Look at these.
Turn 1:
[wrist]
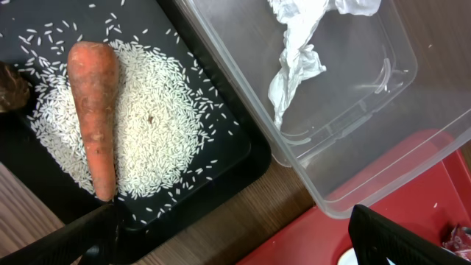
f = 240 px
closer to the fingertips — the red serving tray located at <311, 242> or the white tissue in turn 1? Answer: the white tissue
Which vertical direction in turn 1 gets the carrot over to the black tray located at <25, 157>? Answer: down
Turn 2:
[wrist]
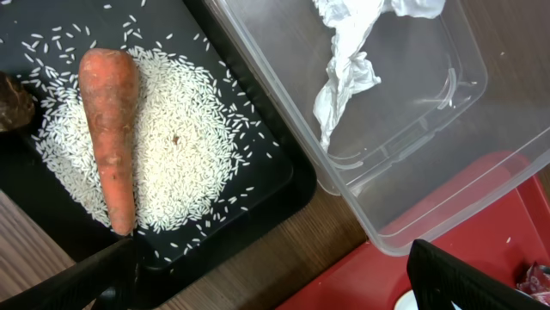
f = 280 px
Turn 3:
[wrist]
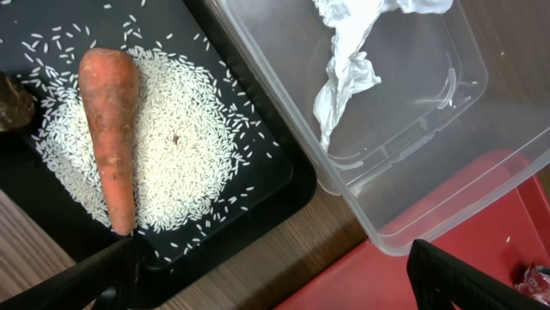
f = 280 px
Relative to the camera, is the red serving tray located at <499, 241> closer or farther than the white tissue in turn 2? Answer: farther
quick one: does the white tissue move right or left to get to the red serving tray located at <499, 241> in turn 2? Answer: right
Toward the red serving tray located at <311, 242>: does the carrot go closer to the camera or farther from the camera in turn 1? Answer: farther
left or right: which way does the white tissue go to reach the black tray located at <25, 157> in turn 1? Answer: left
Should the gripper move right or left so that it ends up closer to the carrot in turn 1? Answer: left
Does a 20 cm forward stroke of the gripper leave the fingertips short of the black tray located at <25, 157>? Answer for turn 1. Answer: no
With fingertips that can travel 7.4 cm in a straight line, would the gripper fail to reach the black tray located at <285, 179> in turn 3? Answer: yes
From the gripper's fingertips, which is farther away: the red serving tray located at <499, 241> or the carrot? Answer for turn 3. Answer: the red serving tray
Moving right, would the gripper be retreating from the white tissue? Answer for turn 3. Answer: no
